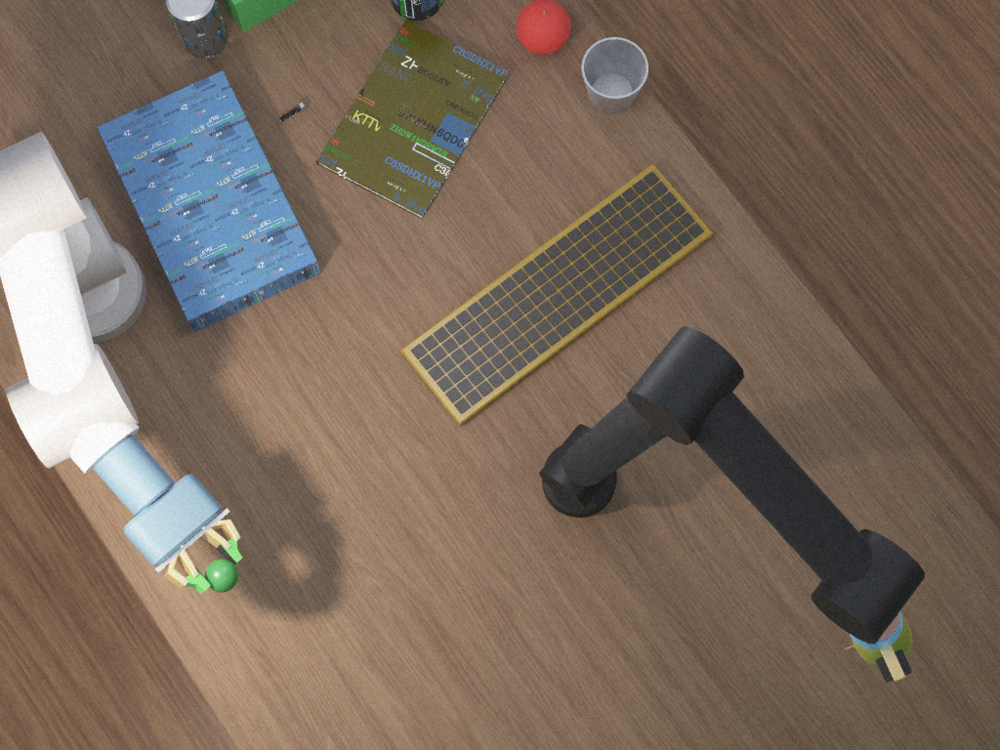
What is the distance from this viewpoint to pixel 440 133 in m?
2.372

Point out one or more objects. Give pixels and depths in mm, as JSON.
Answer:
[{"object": "ball", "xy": [222, 575], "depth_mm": 2013}, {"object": "book", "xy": [412, 118], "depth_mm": 2378}]

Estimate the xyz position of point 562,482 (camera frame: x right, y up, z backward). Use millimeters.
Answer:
(77, -133, -2121)

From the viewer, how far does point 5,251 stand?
1908mm

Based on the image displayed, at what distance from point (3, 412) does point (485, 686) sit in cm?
131.4

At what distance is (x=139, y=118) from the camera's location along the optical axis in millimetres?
2339

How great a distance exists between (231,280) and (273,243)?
75 mm

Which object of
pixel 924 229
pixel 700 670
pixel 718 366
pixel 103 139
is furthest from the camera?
pixel 924 229

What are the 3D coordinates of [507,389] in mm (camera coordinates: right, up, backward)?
(10, -19, -2276)

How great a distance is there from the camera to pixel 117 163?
7.617ft

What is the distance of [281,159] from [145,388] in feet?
1.210

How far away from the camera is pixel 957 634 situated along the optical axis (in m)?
2.195

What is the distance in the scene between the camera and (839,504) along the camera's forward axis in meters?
2.241

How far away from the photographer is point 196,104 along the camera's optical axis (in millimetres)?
2344

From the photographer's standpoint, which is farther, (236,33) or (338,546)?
(236,33)

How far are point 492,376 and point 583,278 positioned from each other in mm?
183

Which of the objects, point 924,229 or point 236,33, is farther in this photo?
point 924,229

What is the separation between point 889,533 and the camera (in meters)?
2.230
